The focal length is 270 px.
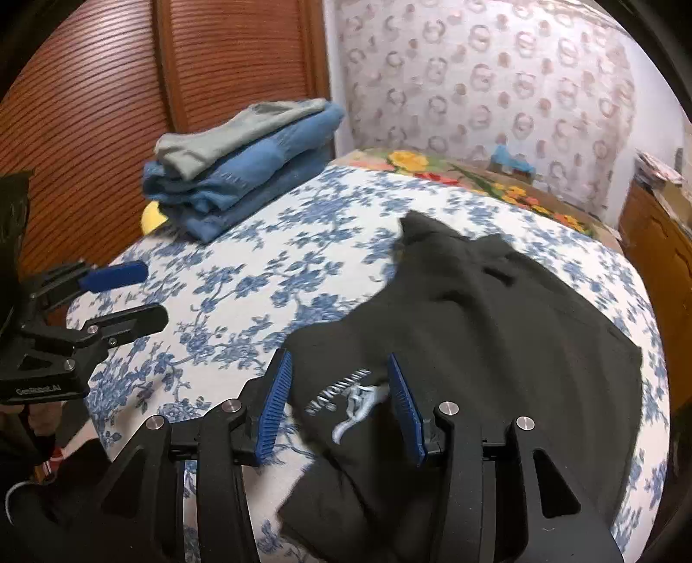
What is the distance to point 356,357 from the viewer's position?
5.91 inches

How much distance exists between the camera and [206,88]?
2.054 feet

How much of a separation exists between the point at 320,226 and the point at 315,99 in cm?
22.0

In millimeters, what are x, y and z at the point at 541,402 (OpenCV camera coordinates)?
(130, 74, 123)

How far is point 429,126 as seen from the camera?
5.427 ft

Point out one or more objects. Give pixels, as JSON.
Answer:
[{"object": "louvred wooden door", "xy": [130, 87]}]

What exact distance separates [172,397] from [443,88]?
6.940ft

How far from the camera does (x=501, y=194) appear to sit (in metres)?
0.940

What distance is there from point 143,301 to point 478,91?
206.9 cm

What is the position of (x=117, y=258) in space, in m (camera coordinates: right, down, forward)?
(-0.325, -0.042, 0.290)

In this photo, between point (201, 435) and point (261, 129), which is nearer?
point (201, 435)

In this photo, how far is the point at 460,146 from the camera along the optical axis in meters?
1.624

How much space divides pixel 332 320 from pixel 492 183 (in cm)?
121.1

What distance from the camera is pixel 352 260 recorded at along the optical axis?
0.778 feet

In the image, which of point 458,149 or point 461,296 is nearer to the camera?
point 461,296

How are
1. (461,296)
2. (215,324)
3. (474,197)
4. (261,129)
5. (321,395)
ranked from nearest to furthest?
(321,395) → (461,296) → (215,324) → (261,129) → (474,197)

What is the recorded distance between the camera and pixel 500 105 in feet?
4.102

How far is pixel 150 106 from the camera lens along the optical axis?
20.71 inches
